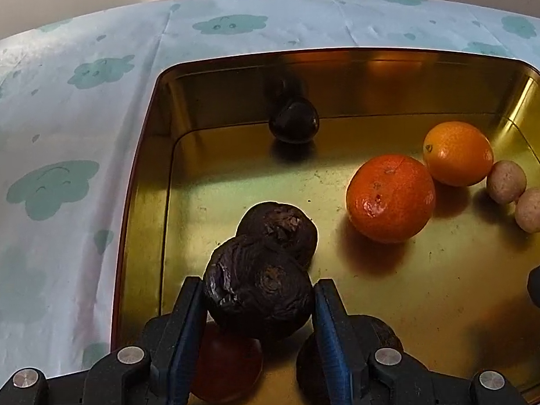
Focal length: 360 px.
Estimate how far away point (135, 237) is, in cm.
12.5
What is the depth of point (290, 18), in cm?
30.6
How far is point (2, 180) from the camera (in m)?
0.205
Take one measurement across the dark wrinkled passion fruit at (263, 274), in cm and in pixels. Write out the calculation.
Real size ≈ 3.2 cm
Edges: (244, 335), (274, 242)
Apparent size = √((274 − 244)² + (335 − 242)²) = 98 px
